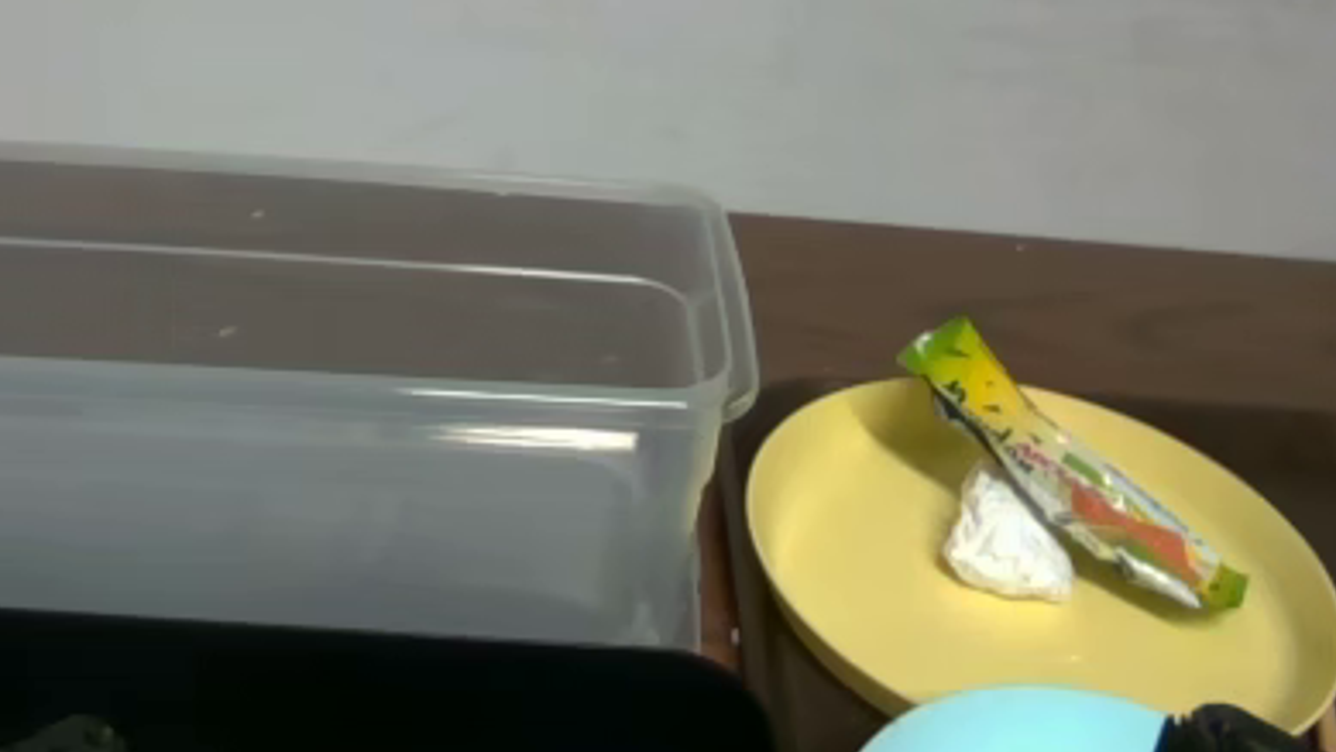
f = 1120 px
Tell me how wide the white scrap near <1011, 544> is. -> 1.5 inches.
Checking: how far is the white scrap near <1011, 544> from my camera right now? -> 13.9 inches.
